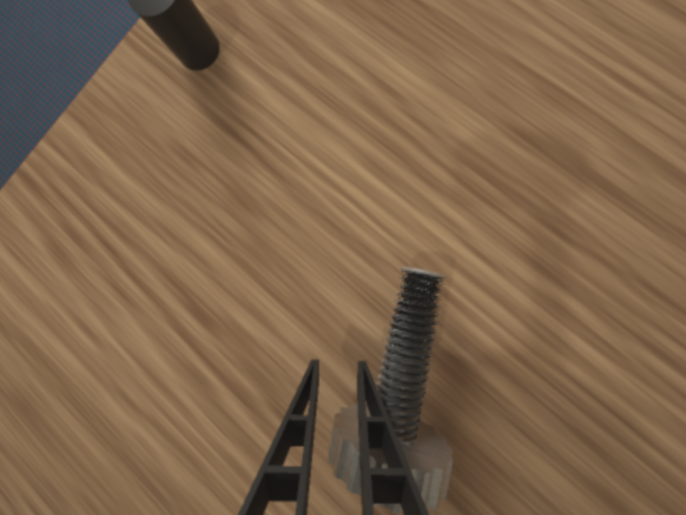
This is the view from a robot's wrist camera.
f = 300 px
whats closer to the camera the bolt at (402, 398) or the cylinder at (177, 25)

Of the bolt at (402, 398) and the cylinder at (177, 25), the camera is closer to the bolt.

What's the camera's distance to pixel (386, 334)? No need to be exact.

The z-distance from the camera to pixel (386, 334) is 149 millimeters.

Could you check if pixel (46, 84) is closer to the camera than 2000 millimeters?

Yes.

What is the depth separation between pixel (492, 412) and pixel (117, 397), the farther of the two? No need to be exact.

Relative to the camera, pixel (117, 397) is deeper than pixel (492, 412) by 22 millimeters.

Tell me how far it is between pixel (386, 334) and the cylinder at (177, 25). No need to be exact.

Measured point to point, pixel (386, 334) and the cylinder at (177, 25) are 177 millimeters apart.

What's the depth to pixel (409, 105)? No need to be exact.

By my estimate, pixel (409, 105) is 156 millimeters from the camera.

